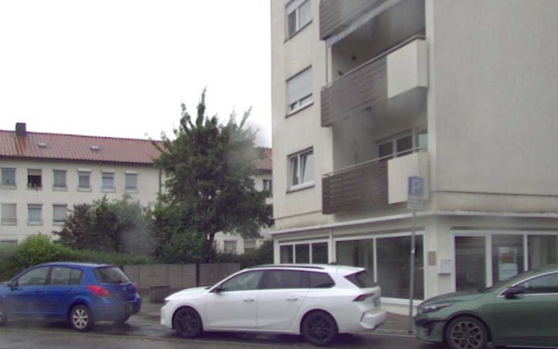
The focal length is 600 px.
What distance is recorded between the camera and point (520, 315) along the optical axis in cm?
977

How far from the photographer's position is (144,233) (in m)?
27.8

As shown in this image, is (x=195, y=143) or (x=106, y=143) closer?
(x=195, y=143)

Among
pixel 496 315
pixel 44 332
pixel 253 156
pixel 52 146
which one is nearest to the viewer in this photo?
pixel 496 315

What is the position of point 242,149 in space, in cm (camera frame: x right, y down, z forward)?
(-185, -117, 3034)

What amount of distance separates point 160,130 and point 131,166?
17.0 m

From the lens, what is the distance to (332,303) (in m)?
10.8

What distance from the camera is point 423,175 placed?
1559 centimetres

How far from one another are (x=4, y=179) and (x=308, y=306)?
38.2 meters

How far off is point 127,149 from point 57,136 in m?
6.01

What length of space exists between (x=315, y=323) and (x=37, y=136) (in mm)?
43395

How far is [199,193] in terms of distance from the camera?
29598 millimetres

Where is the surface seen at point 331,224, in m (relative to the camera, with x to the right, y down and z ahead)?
(1.66, 1.59, 19.86)

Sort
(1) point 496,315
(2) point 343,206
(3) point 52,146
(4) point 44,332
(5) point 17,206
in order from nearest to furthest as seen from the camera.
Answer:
(1) point 496,315, (4) point 44,332, (2) point 343,206, (5) point 17,206, (3) point 52,146

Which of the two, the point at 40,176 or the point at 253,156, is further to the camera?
the point at 40,176

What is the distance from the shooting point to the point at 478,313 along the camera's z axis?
9959mm

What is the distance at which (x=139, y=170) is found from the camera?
158ft

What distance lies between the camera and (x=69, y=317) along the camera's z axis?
513 inches

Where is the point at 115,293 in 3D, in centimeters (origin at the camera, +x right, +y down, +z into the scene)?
(-367, 259, 1308)

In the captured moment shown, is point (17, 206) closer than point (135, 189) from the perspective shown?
Yes

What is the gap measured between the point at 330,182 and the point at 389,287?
7002 mm

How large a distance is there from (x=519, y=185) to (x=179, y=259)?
1583 centimetres

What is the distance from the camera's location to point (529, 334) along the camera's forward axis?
9652mm
